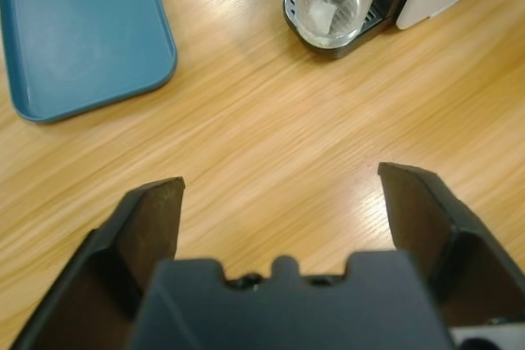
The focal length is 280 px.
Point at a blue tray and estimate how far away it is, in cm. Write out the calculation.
Location: (87, 37)
Endpoints: (3, 41), (165, 19)
Apparent span = √((165 - 3)² + (41 - 19)²) = 163 px
Real span ≈ 17.6 cm
Depth = focal length · real span / apparent span = 280 · 17.6 / 163 = 30.2 cm
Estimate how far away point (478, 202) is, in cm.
26.4
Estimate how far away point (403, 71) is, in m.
0.29
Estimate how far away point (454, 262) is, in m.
0.08
